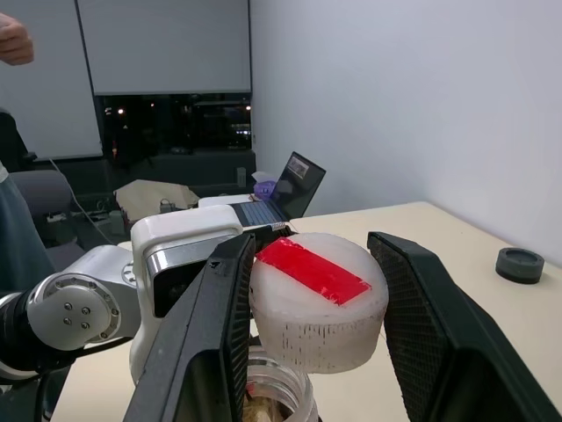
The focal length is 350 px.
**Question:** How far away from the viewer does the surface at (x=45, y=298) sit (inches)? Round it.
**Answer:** roughly 8 in

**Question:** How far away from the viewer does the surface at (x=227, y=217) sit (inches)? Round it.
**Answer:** roughly 6 in

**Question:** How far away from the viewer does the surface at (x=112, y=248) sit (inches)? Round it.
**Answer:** roughly 10 in

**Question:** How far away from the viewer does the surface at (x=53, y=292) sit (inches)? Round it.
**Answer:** roughly 8 in

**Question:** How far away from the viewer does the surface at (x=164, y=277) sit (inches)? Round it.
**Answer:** roughly 5 in

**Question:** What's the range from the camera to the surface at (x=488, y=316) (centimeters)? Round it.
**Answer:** roughly 6 cm

